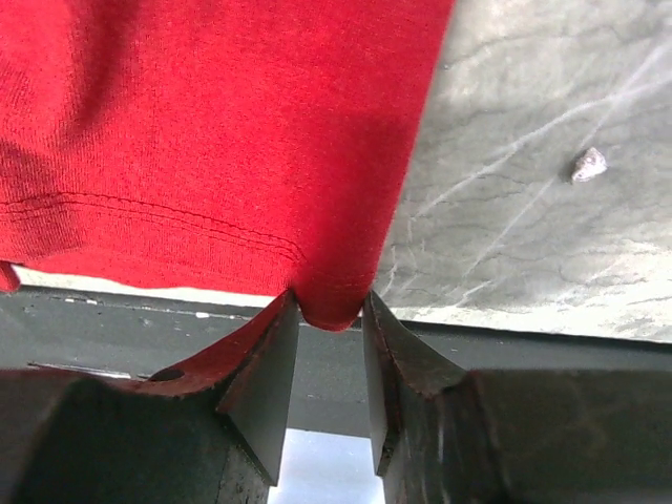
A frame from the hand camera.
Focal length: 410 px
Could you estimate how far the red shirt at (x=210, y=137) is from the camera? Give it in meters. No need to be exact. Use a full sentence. Seen from the camera, the red shirt at (x=210, y=137) lies at a depth of 0.11 meters.
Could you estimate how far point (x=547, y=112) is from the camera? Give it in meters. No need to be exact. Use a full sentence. Seen from the camera, point (x=547, y=112) lies at a depth of 0.09 meters.
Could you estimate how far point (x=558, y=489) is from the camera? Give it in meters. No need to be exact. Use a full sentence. Seen from the camera, point (x=558, y=489) lies at a depth of 0.03 meters.
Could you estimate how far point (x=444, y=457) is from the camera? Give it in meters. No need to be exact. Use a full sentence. Seen from the camera, point (x=444, y=457) lies at a depth of 0.04 meters.
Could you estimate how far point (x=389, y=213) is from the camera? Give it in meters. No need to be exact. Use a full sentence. Seen from the camera, point (x=389, y=213) lies at a depth of 0.11 meters.
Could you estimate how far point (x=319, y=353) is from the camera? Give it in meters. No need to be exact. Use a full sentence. Seen from the camera, point (x=319, y=353) lies at a depth of 0.18 meters.
